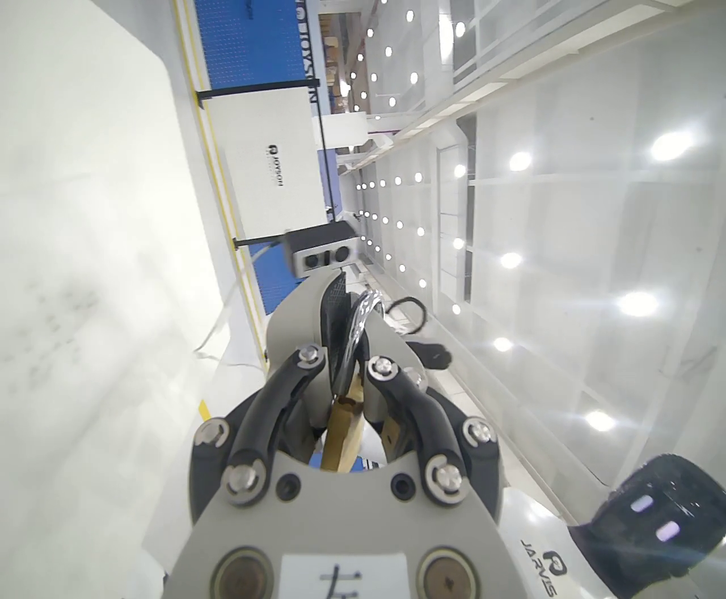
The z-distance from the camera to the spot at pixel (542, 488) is 751.0 centimetres.
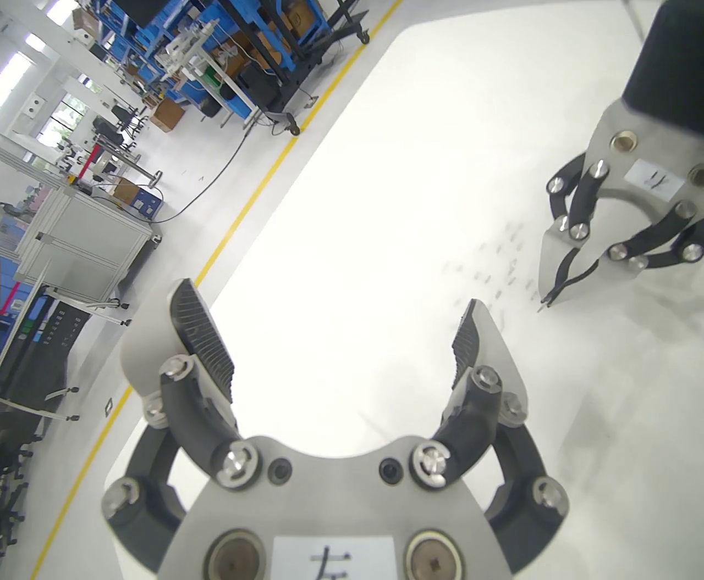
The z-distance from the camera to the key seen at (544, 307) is 20.3 centimetres.
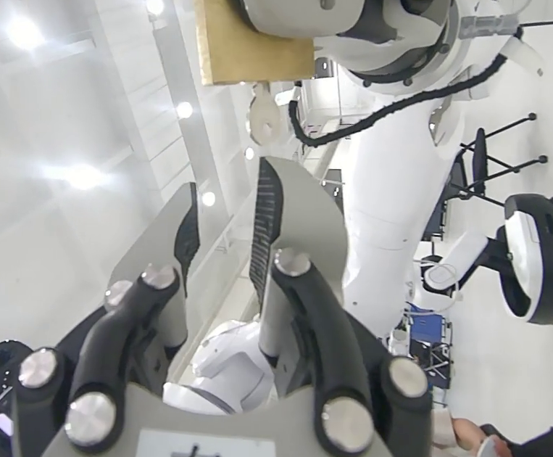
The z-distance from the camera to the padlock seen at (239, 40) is 10.5 centimetres.
